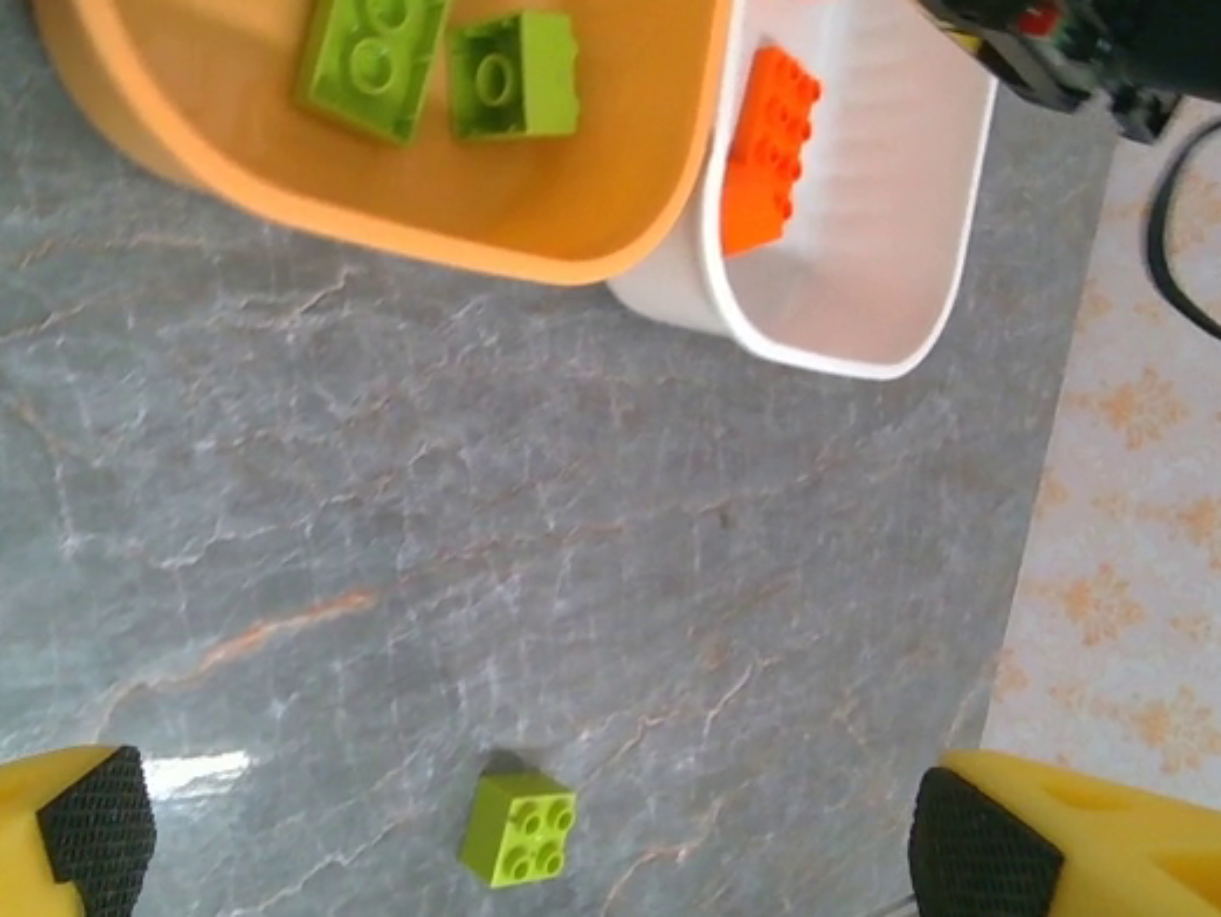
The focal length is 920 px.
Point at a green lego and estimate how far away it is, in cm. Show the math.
Location: (522, 817)
Endpoints: (506, 886), (532, 772)
Apparent span = sqrt((532 - 506)^2 + (886 - 772)^2) = 117 px
Physical span ≈ 3.9 cm
Depth = focal length * physical span / apparent span = 920 * 3.9 / 117 = 30.7 cm
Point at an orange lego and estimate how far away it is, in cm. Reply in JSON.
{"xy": [773, 132], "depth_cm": 35.2}
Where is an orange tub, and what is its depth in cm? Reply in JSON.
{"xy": [174, 15], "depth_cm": 21.1}
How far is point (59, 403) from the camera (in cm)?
21.3
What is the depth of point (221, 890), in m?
0.263
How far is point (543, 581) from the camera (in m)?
0.327
